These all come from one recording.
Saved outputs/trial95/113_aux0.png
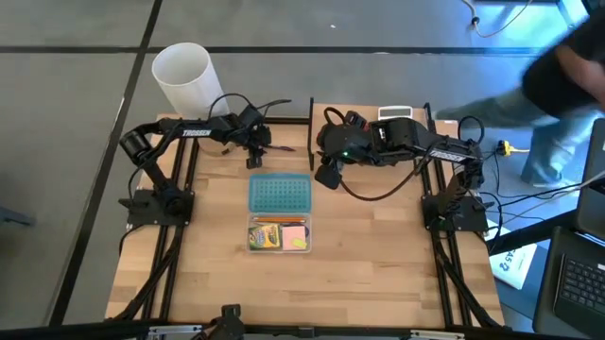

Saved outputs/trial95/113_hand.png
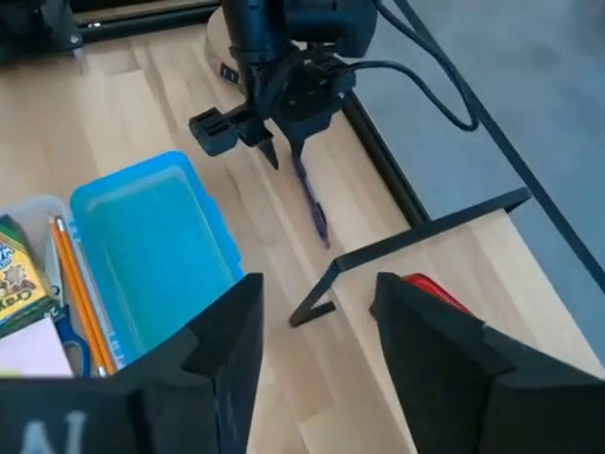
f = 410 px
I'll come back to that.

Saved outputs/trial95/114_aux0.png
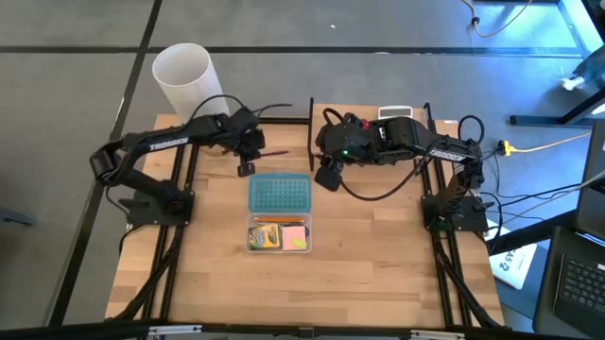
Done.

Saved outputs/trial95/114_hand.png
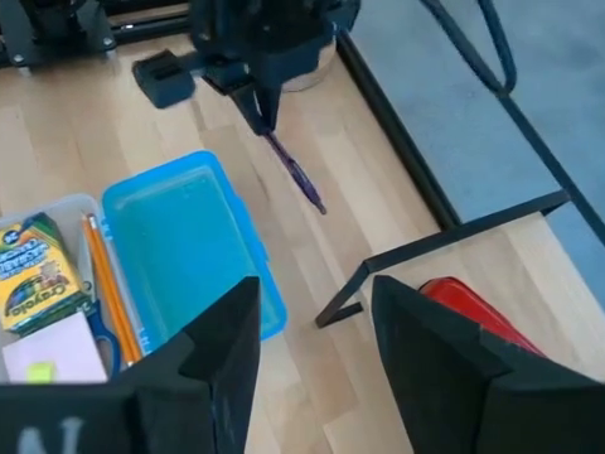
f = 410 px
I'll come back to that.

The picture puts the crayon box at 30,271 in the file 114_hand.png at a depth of thirty-seven centimetres.
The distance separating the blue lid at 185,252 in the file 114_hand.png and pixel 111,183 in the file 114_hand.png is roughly twelve centimetres.
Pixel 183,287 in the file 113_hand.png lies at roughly forty-two centimetres from the camera.
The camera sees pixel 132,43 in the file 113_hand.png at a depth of fifty-four centimetres.
